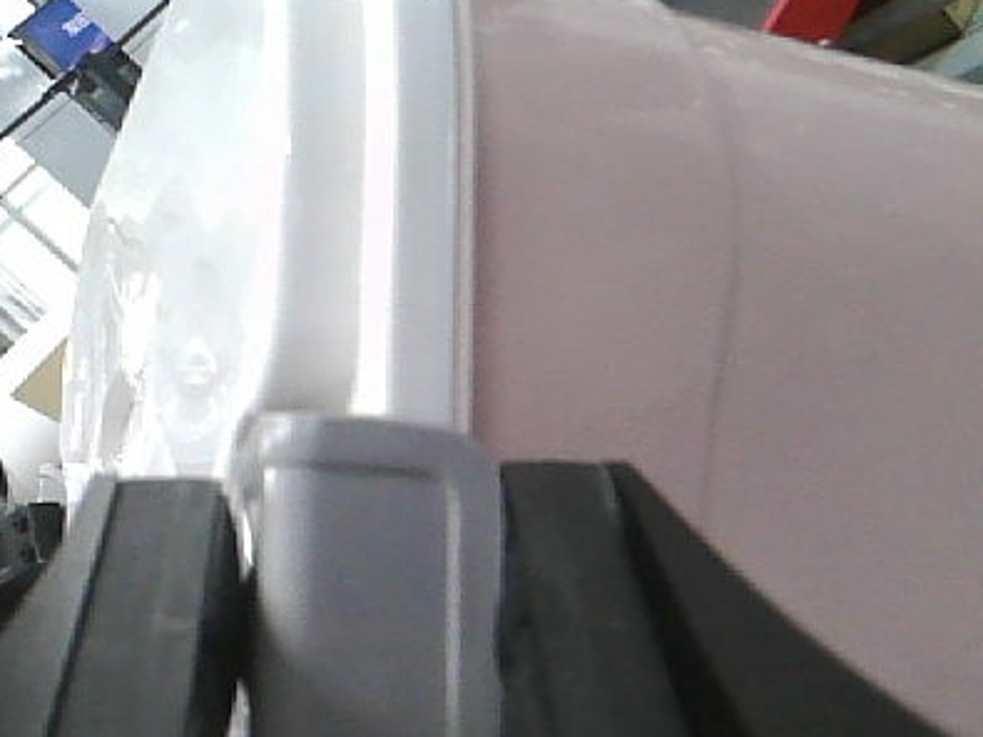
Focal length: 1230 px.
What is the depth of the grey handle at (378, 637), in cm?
9.6
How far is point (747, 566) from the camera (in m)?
0.14
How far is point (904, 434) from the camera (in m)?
0.15
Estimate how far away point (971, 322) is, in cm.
16.3
